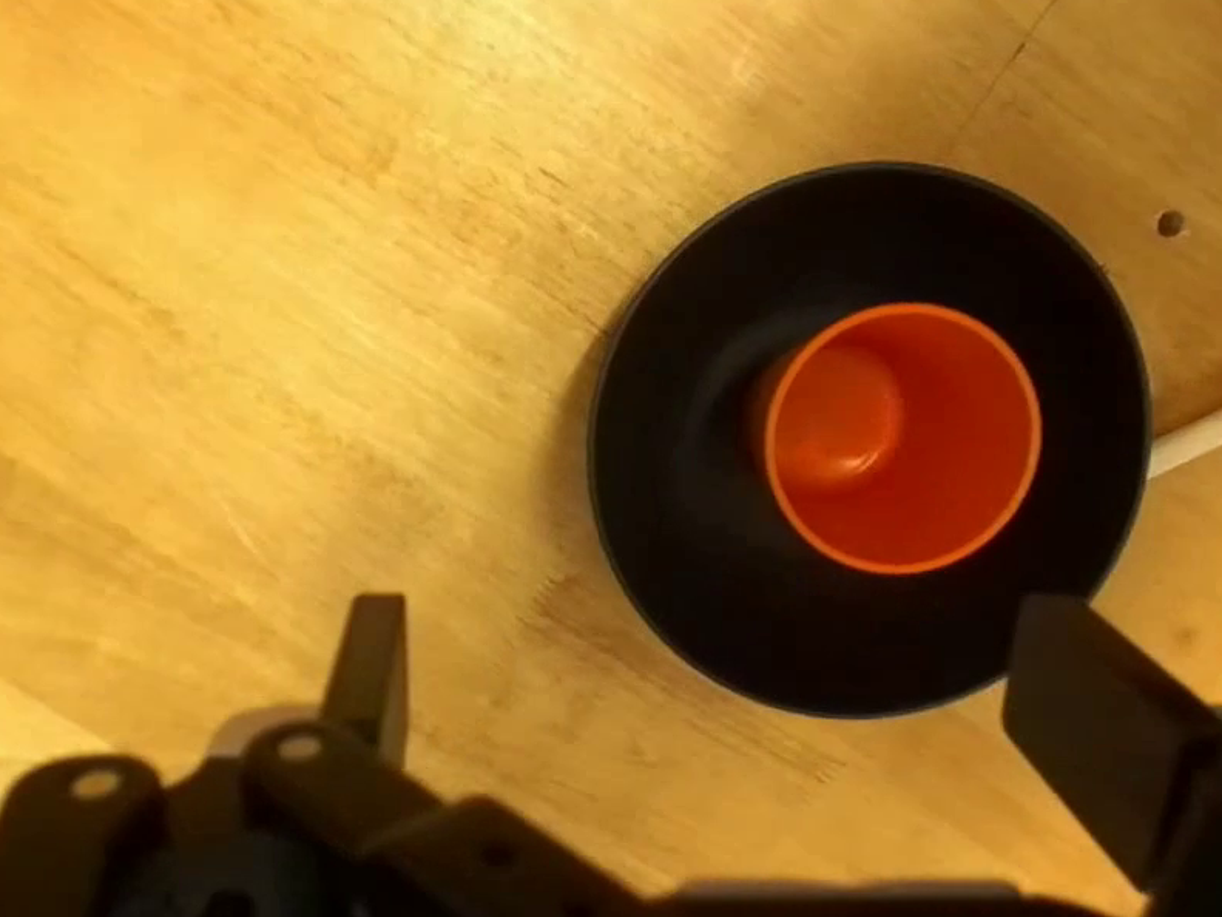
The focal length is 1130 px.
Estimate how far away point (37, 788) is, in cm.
10.6
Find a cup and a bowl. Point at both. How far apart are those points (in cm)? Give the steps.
Cup: pixel (903, 439), depth ~ 39.8 cm
Bowl: pixel (701, 571), depth ~ 39.5 cm
Gap in the image plane ~ 8.5 cm
Depth gap = 39.8 - 39.5 = 0.3 cm
Distance = sqrt(gap in the image plane**2 + depth gap**2) = sqrt(8.5**2 + 0.3**2) = 8.5 cm
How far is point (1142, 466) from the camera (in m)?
0.34
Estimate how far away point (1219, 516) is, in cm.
41.3
